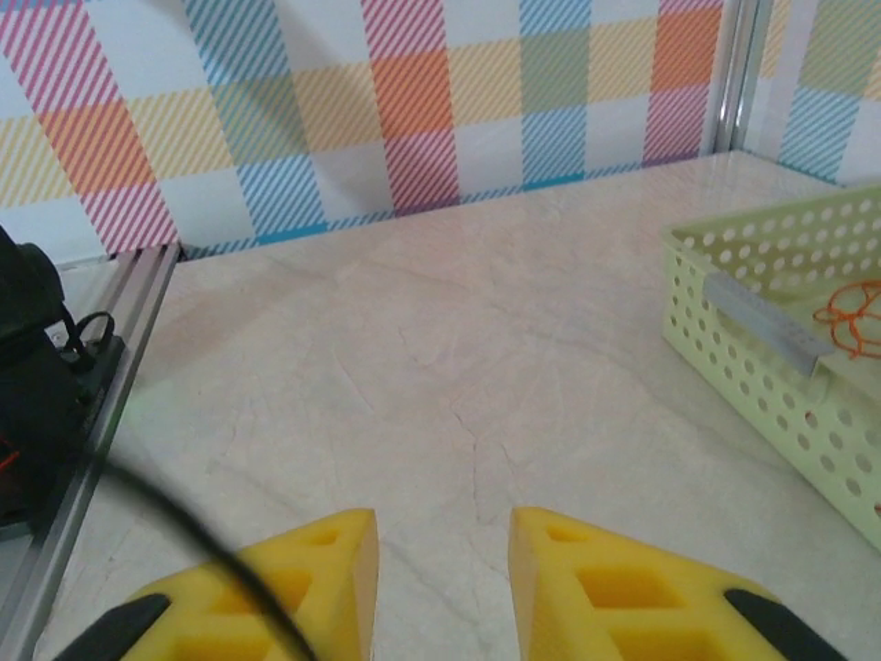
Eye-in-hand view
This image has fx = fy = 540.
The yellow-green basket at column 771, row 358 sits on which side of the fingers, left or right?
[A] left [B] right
[B] right
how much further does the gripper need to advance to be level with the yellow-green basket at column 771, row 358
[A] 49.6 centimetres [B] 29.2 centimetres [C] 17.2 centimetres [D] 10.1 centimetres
[C] 17.2 centimetres
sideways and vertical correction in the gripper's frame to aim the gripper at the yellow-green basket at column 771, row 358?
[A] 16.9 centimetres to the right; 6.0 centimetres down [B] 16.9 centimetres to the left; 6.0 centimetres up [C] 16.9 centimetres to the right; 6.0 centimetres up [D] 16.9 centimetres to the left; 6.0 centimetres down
[A] 16.9 centimetres to the right; 6.0 centimetres down
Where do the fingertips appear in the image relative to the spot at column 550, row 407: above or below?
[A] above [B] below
[B] below
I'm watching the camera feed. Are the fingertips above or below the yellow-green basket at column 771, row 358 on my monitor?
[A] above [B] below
[B] below
